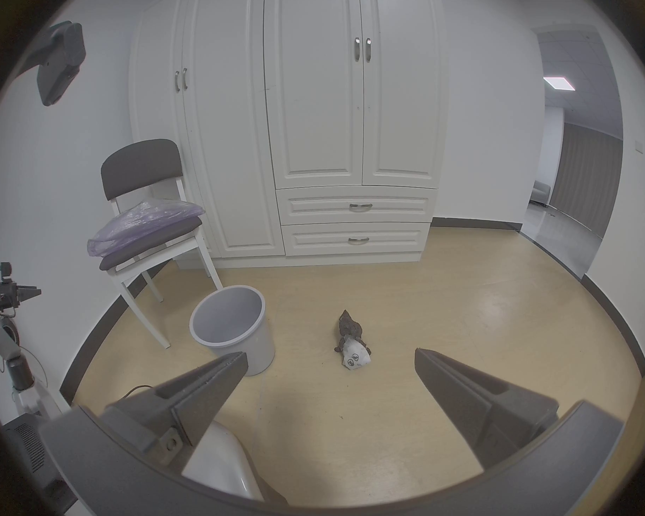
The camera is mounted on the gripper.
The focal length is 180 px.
How much distance separates the camera from the point at (402, 268)? Round it.
100cm
What's the distance to the point at (307, 94) from the camera position? Round it.
59cm
Which has the larger distance to the camera, the point at (477, 195) or the point at (245, 229)?
the point at (477, 195)
Can you tell how much farther the camera is from the point at (260, 235) than from the point at (384, 146)? Round it.
24cm
If you measured straight from the point at (384, 146) to the point at (260, 235) with a ruler, what would you get? Round it.
73cm
The point at (402, 268) from the point at (260, 365), distance? Round it.
86cm
What's the camera's distance to the point at (260, 365)? Round it.
51cm
